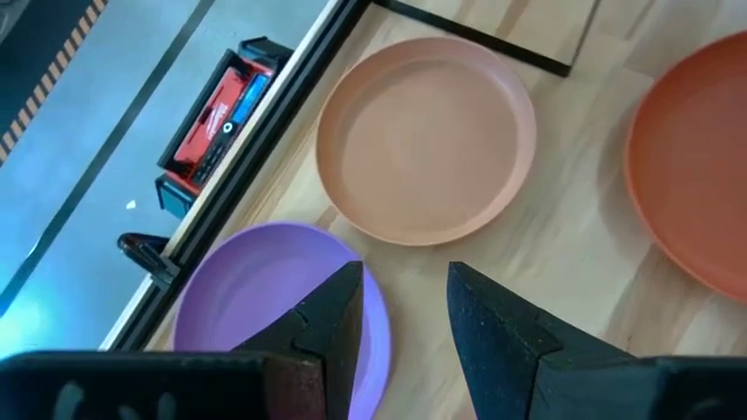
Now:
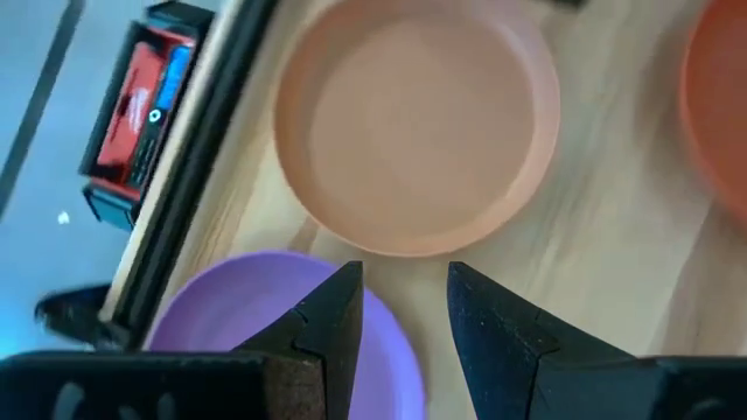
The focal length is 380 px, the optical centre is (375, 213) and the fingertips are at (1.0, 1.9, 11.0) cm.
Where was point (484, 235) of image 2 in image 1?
[463, 234]
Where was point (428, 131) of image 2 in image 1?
[435, 154]
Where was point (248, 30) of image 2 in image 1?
[311, 65]
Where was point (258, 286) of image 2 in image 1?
[283, 249]
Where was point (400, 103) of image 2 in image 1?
[418, 131]
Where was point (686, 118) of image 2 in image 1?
[628, 179]
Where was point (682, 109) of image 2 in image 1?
[625, 171]
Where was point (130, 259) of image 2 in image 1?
[187, 223]
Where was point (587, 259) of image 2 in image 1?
[547, 269]
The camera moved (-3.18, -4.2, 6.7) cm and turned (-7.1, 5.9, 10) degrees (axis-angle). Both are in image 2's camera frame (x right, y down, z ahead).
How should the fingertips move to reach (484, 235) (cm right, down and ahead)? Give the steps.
Same point in image 1: (463, 234)
Lens distortion: small
Corrected for the turn = (463, 234) rotated by (7.1, -5.9, -10) degrees = (421, 175)
Parallax in x = 421 − 484 = -63 px
Pixels from centre = 421 − 375 = 46 px
Depth = (focal length × move right − pixels from centre × move ahead) / parallax = (380 × (-3.18) − 46 × 6.7) / (-63) = (-1208.4 − 308.2) / (-63) = -1516.6 / (-63) = 24.1 cm
Right of the camera = (x − centre x) × depth / focal length = (484 − 375) × 24.1 / 380 = 6.9 cm
Down from the camera = (y − centre y) × depth / focal length = (235 − 213) × 24.1 / 380 = 1.4 cm
Offset = (right, down, depth) − fingertips = (6.9, 1.4, 24.1) − (1.0, 1.9, 11.0) = (5.9, -0.5, 13.1) cm
If I closed now, would that point be between the fingertips? no
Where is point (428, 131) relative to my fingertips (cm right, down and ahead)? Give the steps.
Same point in image 1: (435, 154)
Lens distortion: small
Corrected for the turn = (435, 154) rotated by (7.1, -5.9, -10) degrees = (381, 99)
Parallax in x = 381 − 428 = -47 px
Pixels from centre = 381 − 375 = 6 px
Depth = (focal length × move right − pixels from centre × move ahead) / parallax = (380 × (-3.18) − 6 × 6.7) / (-47) = (-1208.4 − 40.2) / (-47) = -1248.6 / (-47) = 26.6 cm
Right of the camera = (x − centre x) × depth / focal length = (428 − 375) × 26.6 / 380 = 3.7 cm
Down from the camera = (y − centre y) × depth / focal length = (131 − 213) × 26.6 / 380 = -5.7 cm
Offset = (right, down, depth) − fingertips = (3.7, -5.7, 26.6) − (1.0, 1.9, 11.0) = (2.7, -7.6, 15.6) cm
If I closed now, would that point be between the fingertips? no
